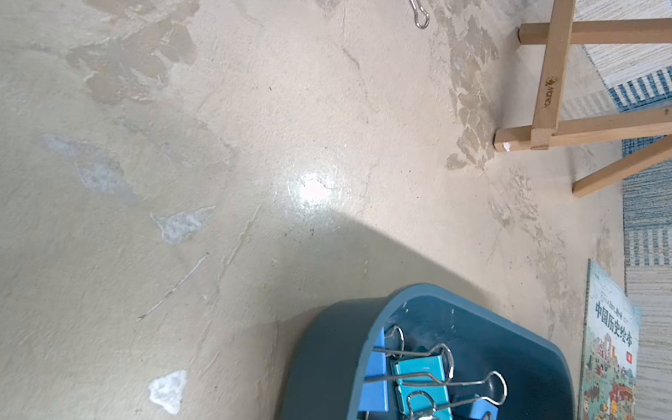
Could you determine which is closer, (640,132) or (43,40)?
(43,40)

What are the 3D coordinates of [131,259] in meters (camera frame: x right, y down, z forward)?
(-0.086, 0.020, 0.153)

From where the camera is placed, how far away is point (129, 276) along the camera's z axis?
0.500 ft

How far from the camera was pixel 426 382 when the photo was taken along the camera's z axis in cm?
23.0

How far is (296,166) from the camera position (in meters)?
0.217

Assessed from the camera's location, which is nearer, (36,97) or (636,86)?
(36,97)

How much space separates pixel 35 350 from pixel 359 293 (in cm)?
16.3

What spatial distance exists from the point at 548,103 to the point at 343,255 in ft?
0.835

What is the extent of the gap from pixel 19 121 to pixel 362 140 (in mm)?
180

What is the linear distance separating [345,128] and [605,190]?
0.572 m

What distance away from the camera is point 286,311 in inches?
7.81

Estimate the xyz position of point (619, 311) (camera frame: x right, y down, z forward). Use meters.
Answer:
(0.430, 0.146, 0.566)

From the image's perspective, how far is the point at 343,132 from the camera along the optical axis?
0.245 m

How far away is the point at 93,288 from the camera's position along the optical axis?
14.3 centimetres

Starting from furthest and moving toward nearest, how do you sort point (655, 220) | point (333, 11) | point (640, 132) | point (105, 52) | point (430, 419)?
1. point (655, 220)
2. point (640, 132)
3. point (333, 11)
4. point (430, 419)
5. point (105, 52)

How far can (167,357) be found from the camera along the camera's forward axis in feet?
0.513

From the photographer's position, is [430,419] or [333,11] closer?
[430,419]

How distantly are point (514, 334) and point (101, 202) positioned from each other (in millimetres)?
239

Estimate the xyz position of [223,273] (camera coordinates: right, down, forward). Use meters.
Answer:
(-0.055, 0.029, 0.179)

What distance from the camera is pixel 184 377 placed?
0.524 feet

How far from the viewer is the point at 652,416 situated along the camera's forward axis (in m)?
0.595

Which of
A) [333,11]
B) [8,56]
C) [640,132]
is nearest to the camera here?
[8,56]

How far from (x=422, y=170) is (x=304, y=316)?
0.150 metres
